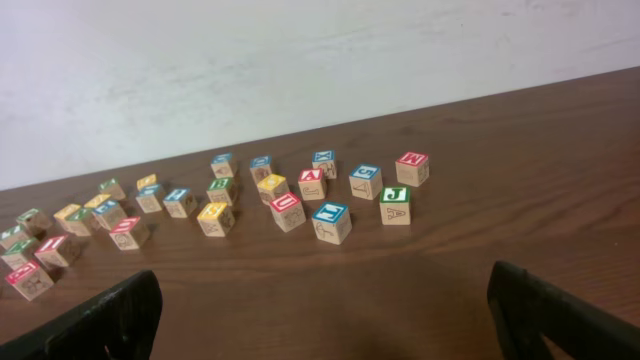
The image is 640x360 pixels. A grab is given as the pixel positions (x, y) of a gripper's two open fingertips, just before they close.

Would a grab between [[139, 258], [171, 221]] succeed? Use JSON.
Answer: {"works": false, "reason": "misses"}

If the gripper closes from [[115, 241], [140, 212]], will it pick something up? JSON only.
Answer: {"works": false, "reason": "slips"}

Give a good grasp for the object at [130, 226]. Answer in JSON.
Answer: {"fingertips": [[116, 258], [151, 221]]}

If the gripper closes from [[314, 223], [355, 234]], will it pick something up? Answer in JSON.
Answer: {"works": true}

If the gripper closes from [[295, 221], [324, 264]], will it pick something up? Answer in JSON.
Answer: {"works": false, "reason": "slips"}

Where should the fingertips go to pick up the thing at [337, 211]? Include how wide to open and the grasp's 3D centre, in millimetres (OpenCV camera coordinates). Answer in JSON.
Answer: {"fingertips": [[307, 225], [363, 219]], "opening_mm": 65, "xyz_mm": [21, 50, 367]}

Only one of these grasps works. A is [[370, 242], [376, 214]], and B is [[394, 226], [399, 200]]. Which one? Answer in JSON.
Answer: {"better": "B", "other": "finger_hits_object"}

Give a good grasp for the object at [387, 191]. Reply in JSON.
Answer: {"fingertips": [[371, 212], [422, 210]]}

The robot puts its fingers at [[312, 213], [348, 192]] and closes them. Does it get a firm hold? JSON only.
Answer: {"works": false, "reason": "misses"}

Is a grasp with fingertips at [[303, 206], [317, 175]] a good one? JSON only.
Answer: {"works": false, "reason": "blocked"}

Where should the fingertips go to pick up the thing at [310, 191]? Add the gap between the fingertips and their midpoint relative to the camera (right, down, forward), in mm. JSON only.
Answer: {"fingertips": [[296, 191], [333, 188]], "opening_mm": 52, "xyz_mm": [-3, 15, 432]}

